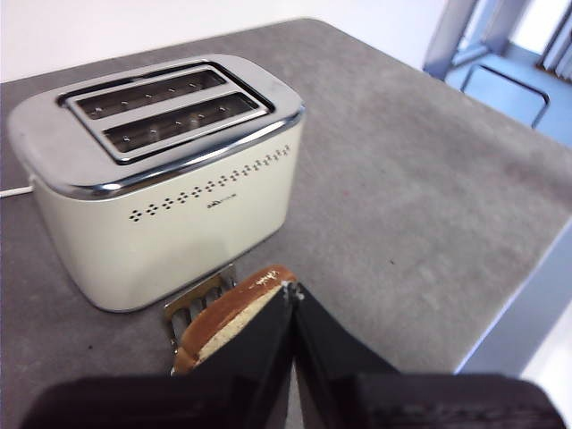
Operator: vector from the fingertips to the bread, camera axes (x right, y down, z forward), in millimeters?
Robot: (-46, 43, 138)
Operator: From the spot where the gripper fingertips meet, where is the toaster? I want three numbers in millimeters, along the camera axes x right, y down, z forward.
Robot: (-101, -64, 177)
